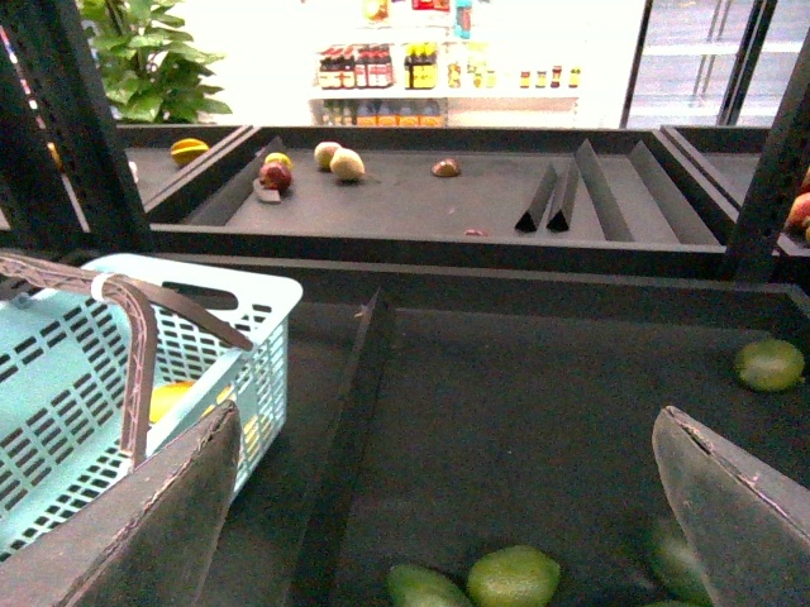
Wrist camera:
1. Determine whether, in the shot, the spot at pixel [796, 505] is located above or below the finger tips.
The spot at pixel [796, 505] appears below the finger tips in the shot.
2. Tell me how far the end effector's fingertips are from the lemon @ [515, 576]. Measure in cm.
My estimate: 39.2 centimetres.
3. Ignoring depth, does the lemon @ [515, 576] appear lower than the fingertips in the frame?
Yes.
